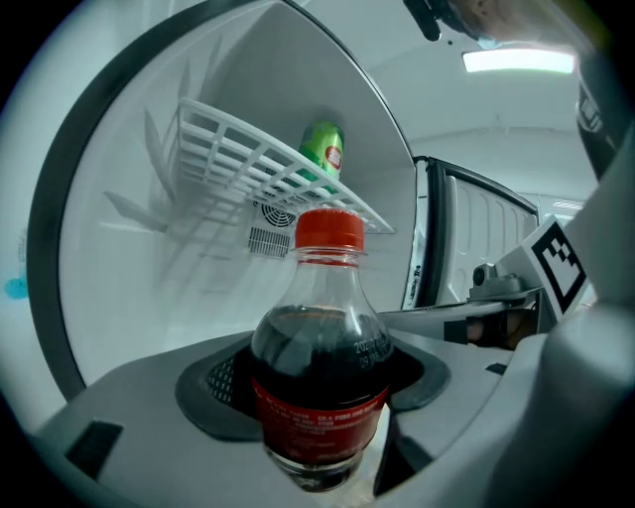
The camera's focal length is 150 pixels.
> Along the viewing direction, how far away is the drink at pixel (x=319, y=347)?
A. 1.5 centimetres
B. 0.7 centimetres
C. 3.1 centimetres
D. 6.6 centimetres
D.
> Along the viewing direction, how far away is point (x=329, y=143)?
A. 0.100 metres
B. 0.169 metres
B.
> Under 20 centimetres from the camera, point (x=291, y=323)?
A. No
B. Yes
B.
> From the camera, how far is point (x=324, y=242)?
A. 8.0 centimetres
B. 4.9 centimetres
A.
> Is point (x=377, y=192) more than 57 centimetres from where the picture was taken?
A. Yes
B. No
B.
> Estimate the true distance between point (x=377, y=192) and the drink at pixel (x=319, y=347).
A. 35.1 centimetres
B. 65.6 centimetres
A.
